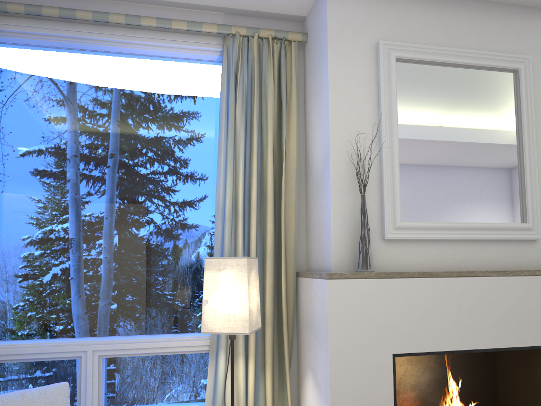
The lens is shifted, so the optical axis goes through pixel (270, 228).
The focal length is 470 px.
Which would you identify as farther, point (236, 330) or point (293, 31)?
point (293, 31)

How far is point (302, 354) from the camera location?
7.61ft

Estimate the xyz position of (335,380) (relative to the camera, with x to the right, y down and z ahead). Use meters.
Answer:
(0.27, 0.64, 1.96)

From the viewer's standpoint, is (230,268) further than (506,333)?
No

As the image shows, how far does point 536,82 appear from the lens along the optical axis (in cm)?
242

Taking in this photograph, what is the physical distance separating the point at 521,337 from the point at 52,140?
2.44 m

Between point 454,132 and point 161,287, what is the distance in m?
1.64

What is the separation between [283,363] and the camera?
2372mm

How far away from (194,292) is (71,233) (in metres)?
0.67

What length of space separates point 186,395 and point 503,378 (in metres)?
1.73

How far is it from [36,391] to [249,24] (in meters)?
2.02

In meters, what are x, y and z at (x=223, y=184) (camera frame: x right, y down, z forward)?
(-0.24, -0.22, 2.37)

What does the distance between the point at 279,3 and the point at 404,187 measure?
3.74 ft

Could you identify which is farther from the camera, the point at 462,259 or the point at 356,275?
the point at 462,259

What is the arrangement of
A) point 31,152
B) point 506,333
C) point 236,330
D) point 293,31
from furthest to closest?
1. point 293,31
2. point 31,152
3. point 506,333
4. point 236,330

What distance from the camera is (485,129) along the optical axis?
2319mm

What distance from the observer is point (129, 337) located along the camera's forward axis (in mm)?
2303

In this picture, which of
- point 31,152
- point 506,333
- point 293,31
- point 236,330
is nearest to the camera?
point 236,330

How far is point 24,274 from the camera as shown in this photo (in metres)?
2.24

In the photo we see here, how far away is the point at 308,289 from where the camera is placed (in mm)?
2235

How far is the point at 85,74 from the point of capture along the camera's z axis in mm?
2378

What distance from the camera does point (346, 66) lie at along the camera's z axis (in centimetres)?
219

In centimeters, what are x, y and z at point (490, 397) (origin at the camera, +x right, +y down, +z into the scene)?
(123, 95, 262)
